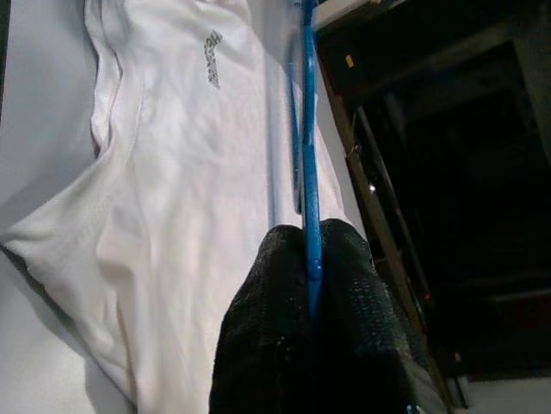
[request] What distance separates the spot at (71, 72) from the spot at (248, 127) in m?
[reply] About 0.217m apart.
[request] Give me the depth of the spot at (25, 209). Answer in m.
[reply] I'd say 0.165m.
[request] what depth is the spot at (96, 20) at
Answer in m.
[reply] Estimated at 0.237m.
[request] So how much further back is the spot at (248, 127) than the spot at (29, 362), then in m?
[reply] Approximately 0.259m.
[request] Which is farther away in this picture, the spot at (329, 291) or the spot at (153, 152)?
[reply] The spot at (153, 152), it's more distant.
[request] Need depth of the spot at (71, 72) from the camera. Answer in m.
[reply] Estimated at 0.212m.
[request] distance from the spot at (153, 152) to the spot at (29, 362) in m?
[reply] Roughly 0.143m in a straight line.
